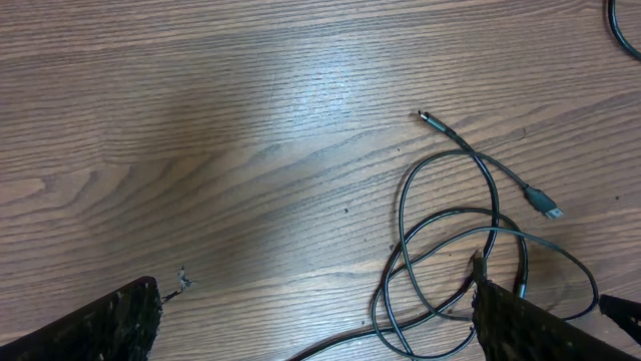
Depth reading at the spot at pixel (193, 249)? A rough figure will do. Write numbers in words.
Two hundred eighty millimetres
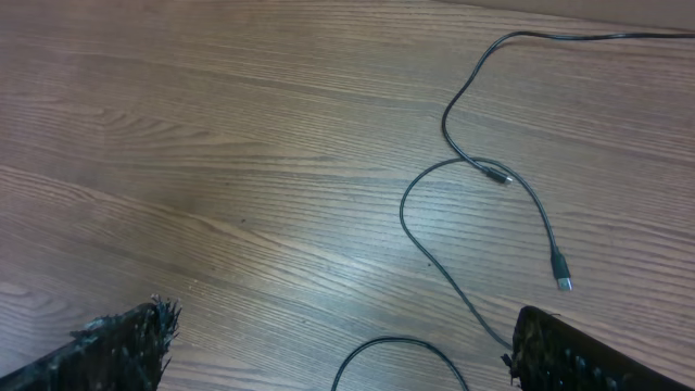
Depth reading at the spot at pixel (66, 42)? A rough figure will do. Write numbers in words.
Five hundred seventy-nine millimetres
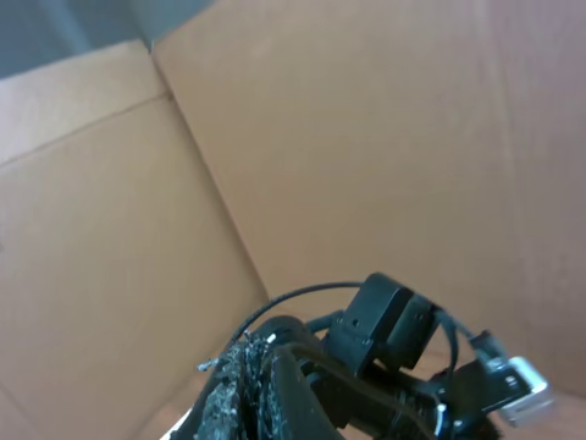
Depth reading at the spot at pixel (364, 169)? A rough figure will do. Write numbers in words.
Six hundred seventy millimetres
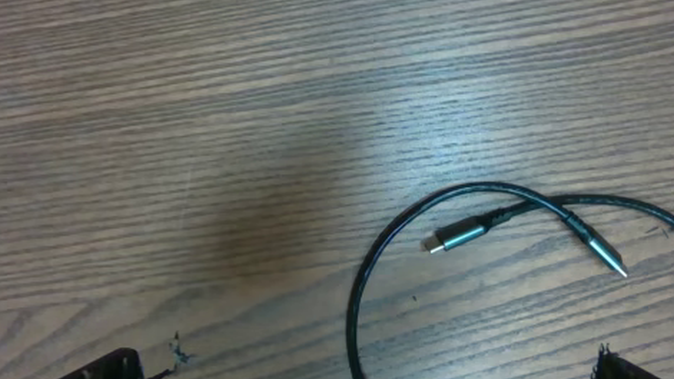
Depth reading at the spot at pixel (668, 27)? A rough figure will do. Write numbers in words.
Two hundred seventeen millimetres
